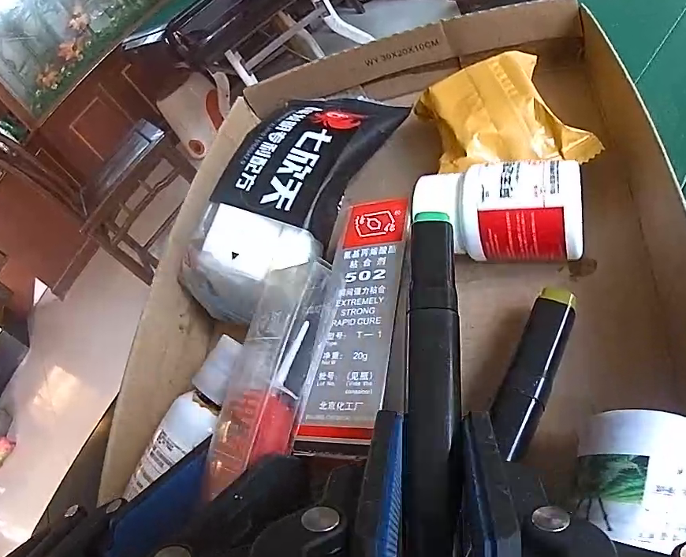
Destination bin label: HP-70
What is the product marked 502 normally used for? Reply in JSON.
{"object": "502 adhesive", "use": "quickly bonding things together"}
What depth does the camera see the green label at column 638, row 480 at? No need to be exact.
3 in.
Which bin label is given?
The destination bin label is HP-70.
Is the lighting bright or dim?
Bright, with some glare
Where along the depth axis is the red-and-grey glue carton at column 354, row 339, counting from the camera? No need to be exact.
6 in.
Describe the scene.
An open cardboard box holds an assortment of small items, including bottles, packets and pen-like objects. Dark gripper parts reach in from the bottom edge. Wooden furniture and a pale floor are visible in the background.
